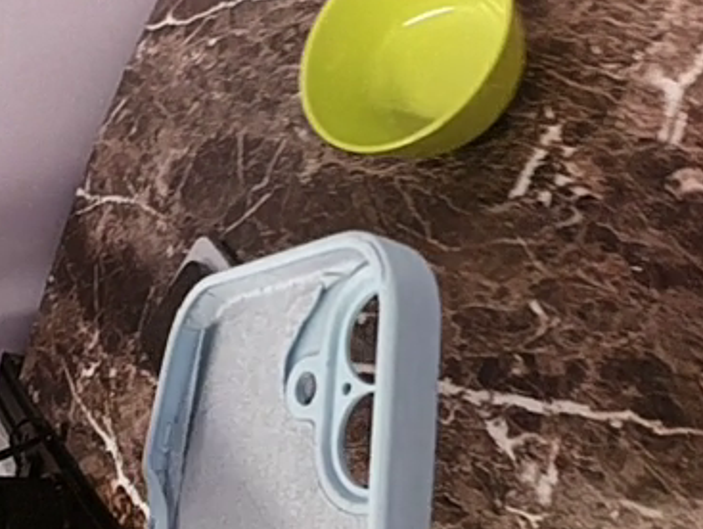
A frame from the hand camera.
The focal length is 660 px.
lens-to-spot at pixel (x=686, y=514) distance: 20.8 cm.
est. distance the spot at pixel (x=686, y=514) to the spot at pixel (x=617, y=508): 2.8 cm.
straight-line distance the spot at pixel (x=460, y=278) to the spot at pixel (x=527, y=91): 9.3 cm.
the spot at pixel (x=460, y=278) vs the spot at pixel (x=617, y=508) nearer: The spot at pixel (x=617, y=508).
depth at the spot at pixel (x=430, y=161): 31.9 cm.
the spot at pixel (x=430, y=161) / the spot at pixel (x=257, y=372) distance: 21.0 cm.
